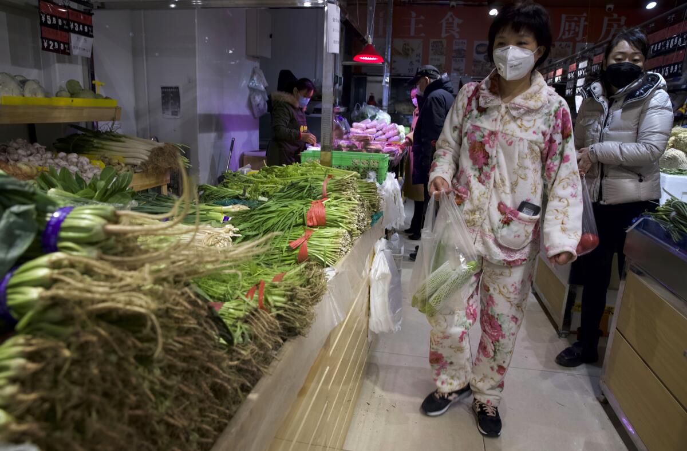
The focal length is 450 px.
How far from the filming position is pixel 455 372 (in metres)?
2.38

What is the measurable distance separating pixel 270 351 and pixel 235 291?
185 mm

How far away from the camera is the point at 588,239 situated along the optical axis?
7.06ft

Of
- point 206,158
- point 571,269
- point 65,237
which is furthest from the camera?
point 206,158

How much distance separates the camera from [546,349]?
312 centimetres

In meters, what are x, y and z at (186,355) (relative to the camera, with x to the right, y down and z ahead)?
(-0.24, 0.20, 0.71)

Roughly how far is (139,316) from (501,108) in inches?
71.0

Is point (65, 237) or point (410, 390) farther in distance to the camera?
point (410, 390)

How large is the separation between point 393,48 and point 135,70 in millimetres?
5929

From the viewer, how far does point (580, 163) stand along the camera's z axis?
8.87 feet

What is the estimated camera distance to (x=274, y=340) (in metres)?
1.10

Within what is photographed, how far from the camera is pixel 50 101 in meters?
2.78

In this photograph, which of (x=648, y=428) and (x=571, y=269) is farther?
(x=571, y=269)

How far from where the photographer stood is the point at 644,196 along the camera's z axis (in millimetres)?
2564

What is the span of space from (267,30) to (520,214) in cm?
535

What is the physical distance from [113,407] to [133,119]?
4787 mm

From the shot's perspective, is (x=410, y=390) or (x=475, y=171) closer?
(x=475, y=171)

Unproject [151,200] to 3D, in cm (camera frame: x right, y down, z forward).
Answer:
(-84, -11, 199)

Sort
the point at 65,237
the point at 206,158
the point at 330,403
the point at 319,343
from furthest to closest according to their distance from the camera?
1. the point at 206,158
2. the point at 330,403
3. the point at 319,343
4. the point at 65,237

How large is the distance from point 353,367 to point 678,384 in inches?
54.0

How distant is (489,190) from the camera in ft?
6.67

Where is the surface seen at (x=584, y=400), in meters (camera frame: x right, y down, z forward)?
(1.37, 1.00, 2.58)

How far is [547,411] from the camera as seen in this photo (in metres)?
2.47
